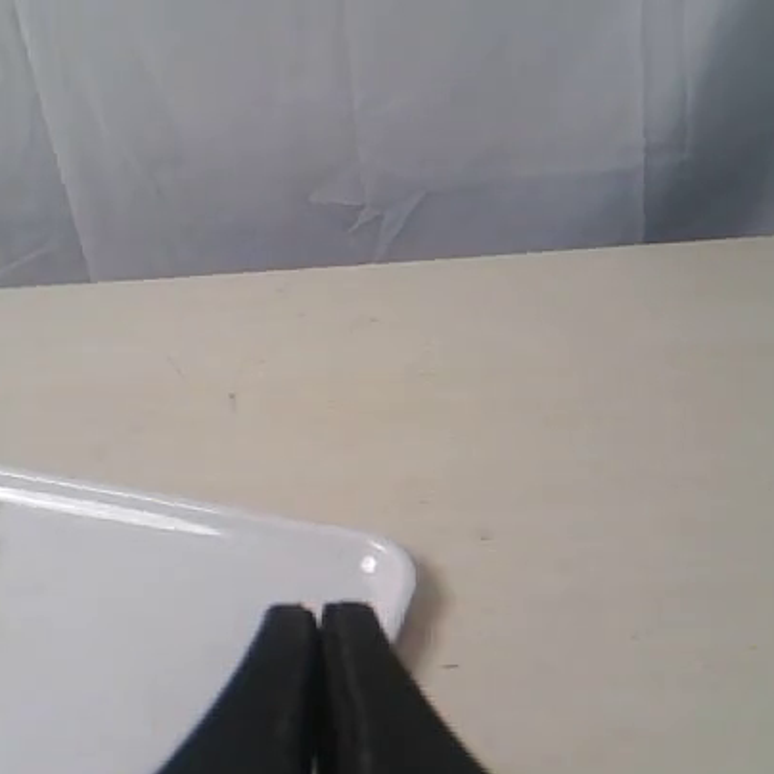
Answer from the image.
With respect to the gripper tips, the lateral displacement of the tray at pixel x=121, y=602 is 8.1 centimetres left.
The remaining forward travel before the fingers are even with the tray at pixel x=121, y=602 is 24.2 centimetres.
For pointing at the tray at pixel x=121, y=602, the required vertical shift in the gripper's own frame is down.
